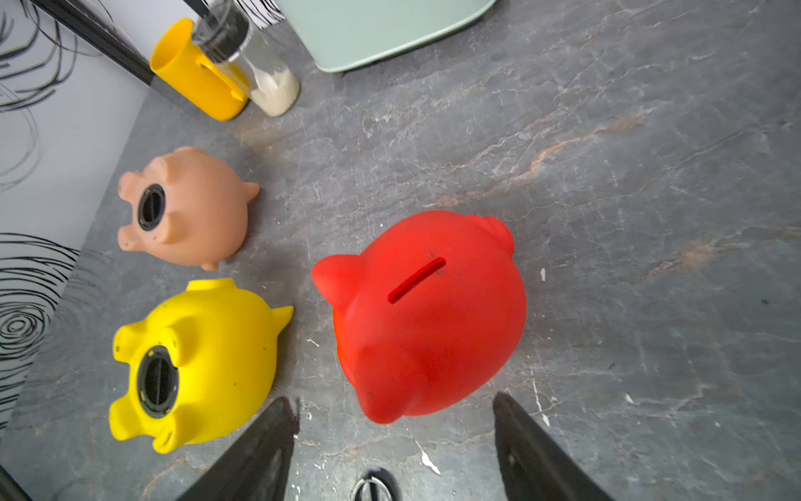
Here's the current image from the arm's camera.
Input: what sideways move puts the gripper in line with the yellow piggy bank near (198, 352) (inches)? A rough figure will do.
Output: 5 left
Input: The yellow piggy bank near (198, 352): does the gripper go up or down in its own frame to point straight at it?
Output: down
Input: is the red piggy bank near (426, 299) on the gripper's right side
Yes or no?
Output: Yes.
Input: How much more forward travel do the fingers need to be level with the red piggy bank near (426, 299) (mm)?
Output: 44
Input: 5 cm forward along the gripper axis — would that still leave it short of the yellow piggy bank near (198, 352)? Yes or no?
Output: Yes.
